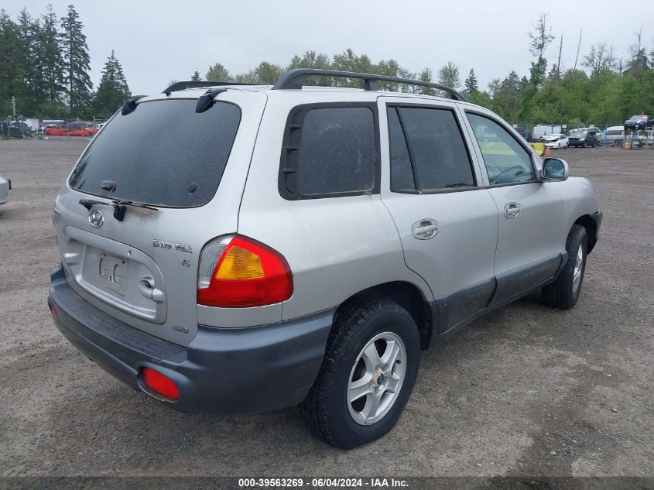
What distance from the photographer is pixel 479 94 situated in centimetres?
6675

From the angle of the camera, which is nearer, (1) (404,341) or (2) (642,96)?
(1) (404,341)

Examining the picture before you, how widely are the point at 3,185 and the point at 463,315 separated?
28.5ft

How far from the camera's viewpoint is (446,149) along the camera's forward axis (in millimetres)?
3492

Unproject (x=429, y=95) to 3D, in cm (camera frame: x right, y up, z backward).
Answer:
(74, 107, -389)

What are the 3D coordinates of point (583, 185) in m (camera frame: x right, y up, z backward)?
(2.31, 0.54, -4.91)

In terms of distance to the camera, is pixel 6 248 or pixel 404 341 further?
pixel 6 248

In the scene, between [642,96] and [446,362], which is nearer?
[446,362]

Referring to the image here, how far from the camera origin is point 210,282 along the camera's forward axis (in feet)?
7.48

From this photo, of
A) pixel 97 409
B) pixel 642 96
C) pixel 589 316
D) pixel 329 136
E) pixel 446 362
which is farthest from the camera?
pixel 642 96

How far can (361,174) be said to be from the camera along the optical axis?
112 inches

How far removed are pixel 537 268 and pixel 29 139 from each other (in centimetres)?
5452

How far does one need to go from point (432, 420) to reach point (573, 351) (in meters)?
1.62

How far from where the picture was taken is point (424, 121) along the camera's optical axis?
338cm

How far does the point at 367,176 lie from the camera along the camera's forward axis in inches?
113

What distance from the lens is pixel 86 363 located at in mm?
3846

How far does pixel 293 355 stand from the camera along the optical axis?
238 cm

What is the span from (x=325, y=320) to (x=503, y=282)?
1.78 m

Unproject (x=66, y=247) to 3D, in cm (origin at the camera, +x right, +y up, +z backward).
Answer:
(-145, -1, -304)

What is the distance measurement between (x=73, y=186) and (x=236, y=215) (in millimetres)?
1391

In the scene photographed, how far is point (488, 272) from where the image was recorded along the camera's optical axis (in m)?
3.63

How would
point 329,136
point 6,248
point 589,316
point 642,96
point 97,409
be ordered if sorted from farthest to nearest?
point 642,96 → point 6,248 → point 589,316 → point 97,409 → point 329,136

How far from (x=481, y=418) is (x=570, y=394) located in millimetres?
717
